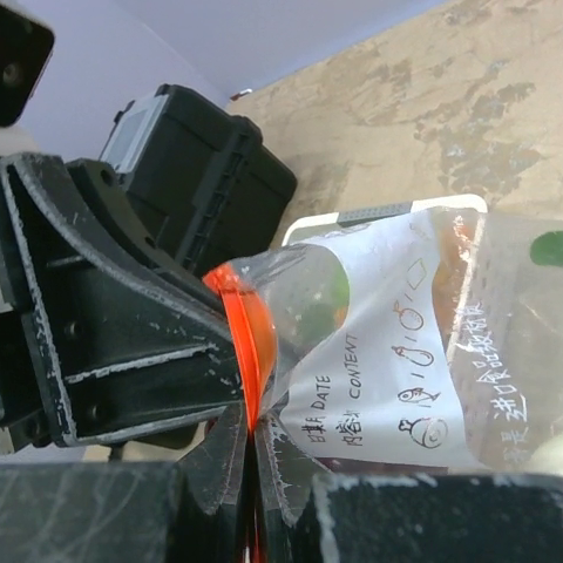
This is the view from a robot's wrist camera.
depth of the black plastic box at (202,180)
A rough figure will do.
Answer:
60cm.
